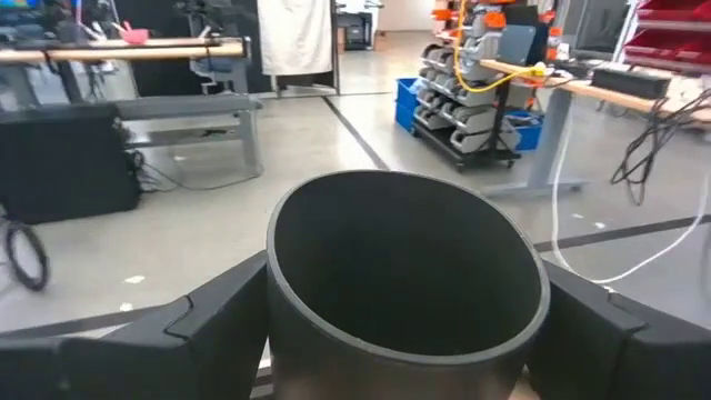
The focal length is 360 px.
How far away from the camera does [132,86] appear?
300.9 centimetres

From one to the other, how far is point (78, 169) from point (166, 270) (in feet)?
2.65

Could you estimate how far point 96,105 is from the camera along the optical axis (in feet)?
6.36

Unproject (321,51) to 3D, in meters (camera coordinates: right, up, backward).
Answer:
(-0.340, 1.647, -3.933)

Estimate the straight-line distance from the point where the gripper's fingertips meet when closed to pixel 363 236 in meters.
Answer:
0.02

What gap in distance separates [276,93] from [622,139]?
353.4 centimetres

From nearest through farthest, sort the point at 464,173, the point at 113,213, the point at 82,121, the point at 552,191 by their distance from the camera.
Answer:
the point at 82,121, the point at 113,213, the point at 552,191, the point at 464,173

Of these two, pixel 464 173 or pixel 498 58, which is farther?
pixel 464 173

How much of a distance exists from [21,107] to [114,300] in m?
1.43

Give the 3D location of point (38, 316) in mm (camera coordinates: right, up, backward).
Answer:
(-1216, -439, -1385)

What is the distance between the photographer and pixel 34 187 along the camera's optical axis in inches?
71.87

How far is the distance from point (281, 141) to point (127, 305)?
1893 millimetres

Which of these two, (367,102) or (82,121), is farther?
(367,102)

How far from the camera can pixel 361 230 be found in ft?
0.41

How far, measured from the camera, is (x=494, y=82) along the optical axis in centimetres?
216.3

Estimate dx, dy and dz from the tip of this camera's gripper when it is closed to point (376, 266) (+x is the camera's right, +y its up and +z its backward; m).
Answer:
(-0.002, -0.005, -0.023)

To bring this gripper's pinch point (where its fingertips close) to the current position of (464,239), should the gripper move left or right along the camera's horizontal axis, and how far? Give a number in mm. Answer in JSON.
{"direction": "right", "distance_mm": 25}

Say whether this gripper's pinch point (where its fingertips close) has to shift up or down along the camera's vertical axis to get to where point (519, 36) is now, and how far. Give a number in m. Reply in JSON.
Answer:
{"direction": "up", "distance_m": 0.930}

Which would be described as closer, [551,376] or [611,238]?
[551,376]

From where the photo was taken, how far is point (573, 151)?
2.98 m

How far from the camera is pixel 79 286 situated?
1.53 m

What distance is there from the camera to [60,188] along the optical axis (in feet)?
6.16

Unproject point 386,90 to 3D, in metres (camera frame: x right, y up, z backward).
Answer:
(0.423, 1.426, -4.595)

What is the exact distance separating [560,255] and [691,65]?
2.88m

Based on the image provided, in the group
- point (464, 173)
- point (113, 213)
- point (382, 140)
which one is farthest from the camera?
point (382, 140)

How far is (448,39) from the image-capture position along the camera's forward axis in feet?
8.63

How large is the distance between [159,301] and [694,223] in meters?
2.73
